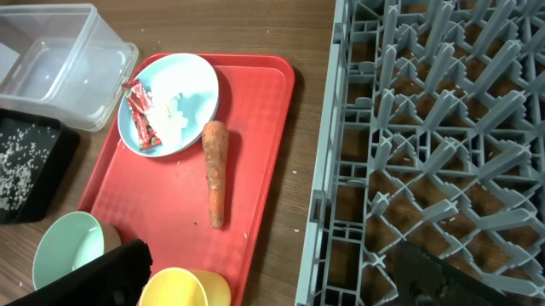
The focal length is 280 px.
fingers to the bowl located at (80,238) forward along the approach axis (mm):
248
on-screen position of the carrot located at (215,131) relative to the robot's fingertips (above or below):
above
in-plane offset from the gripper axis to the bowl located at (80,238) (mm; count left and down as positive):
[287, 219]
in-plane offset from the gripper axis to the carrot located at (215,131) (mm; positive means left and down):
[76, 59]
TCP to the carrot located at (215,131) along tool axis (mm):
281
